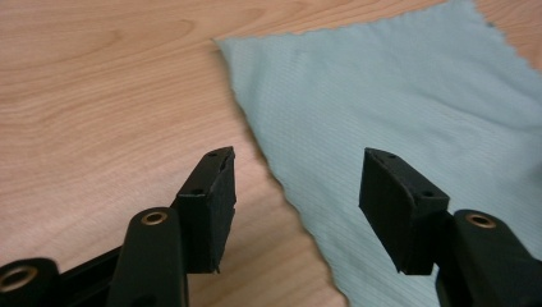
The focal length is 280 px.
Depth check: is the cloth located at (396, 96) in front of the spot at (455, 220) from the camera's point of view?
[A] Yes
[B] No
B
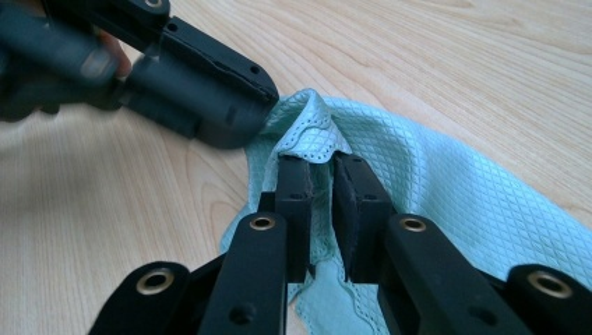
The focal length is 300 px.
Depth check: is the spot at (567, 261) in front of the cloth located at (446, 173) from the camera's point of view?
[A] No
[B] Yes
B
